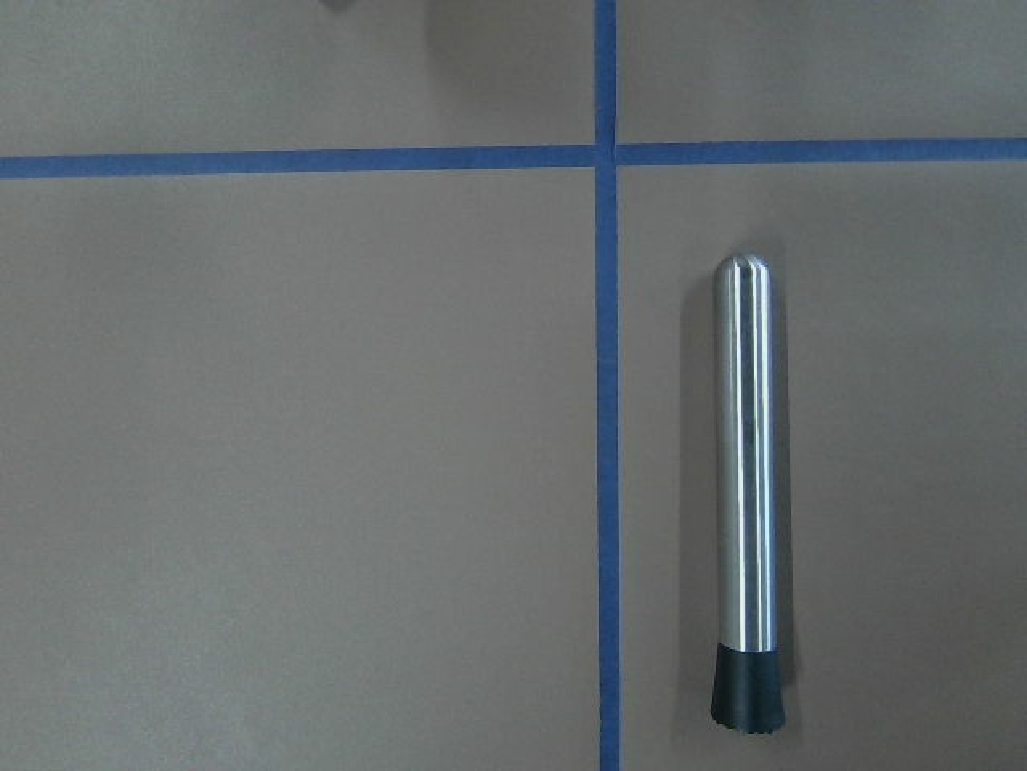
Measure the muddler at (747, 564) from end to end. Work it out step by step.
Actual size ≈ 20.8 cm
Edges: (747, 256), (747, 733)
Size in pixels = 733 - 256 = 477 px
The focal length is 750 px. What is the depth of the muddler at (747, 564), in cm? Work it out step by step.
Distance from the camera = focal length × actual size / size in pixels = 750 × 20.8 / 477 = 32.7 cm
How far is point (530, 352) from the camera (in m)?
0.344
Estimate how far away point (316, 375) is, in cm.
34.7
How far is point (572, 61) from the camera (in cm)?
33.6
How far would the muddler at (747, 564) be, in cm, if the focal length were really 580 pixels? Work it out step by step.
Distance from the camera = focal length × actual size / size in pixels = 580 × 20.8 / 477 = 25.3 cm
